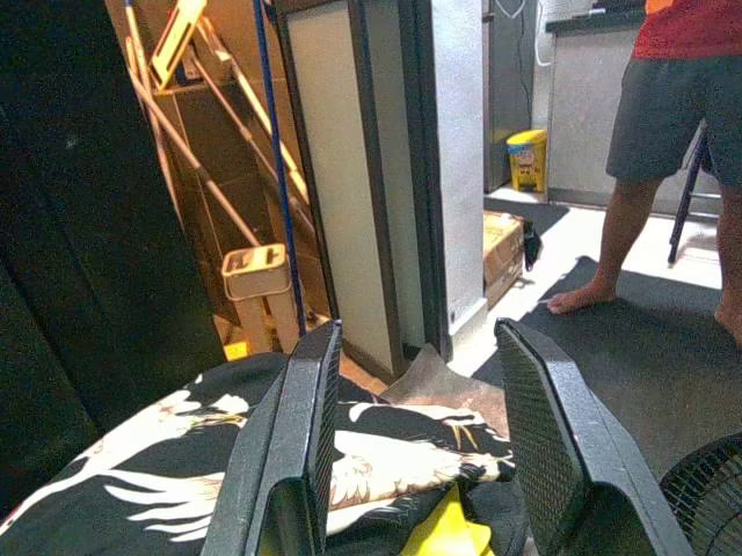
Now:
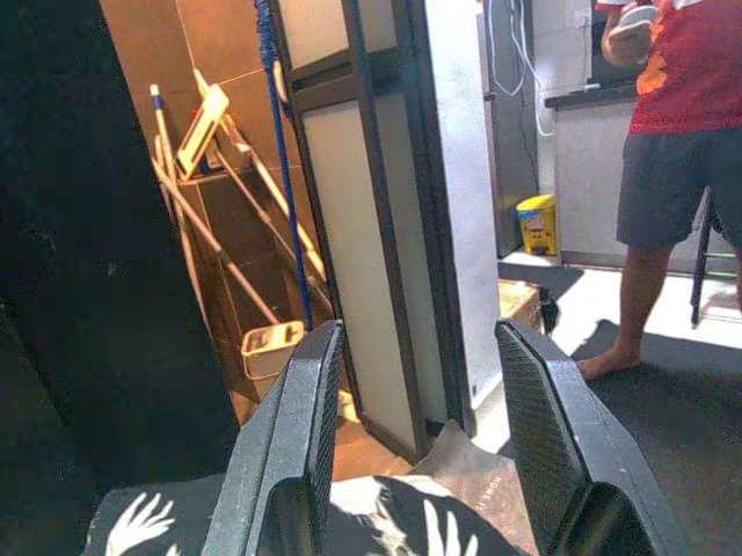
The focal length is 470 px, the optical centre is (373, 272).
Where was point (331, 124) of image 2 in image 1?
[317, 29]
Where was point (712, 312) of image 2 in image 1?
[689, 252]
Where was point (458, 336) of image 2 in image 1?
[440, 263]
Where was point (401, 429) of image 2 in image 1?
[379, 352]
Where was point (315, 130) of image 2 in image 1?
[301, 35]
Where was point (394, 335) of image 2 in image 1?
[376, 258]
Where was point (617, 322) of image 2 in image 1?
[596, 259]
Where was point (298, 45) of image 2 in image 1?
out of view
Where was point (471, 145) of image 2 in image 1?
[465, 62]
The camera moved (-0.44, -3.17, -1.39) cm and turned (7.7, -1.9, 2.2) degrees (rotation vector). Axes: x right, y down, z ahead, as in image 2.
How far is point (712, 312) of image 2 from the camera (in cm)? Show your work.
In image 1: (689, 252)
Lens distortion: small
With the camera's turn undone = (689, 252) rotated by (-7.7, 1.9, -2.2) degrees = (713, 303)
Parallax in y = 303 − 312 = -9 px, too small to triangulate
Estimated depth ≈ 154.0 cm
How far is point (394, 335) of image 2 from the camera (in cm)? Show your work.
In image 1: (376, 258)
Lens distortion: small
With the camera's turn undone = (376, 258) rotated by (-7.7, 1.9, -2.2) degrees = (392, 321)
Parallax in y = 321 − 335 = -14 px
Pixels from centre = 321 − 272 = 49 px
Depth = (focal length × move down − pixels from centre × move ahead) ÷ parallax = (470 × (-3.17) − 49 × (-1.39)) ÷ (-14) = (-1489.9 − (-68.11)) ÷ (-14) = -1421.79 ÷ (-14) = 101.6 cm
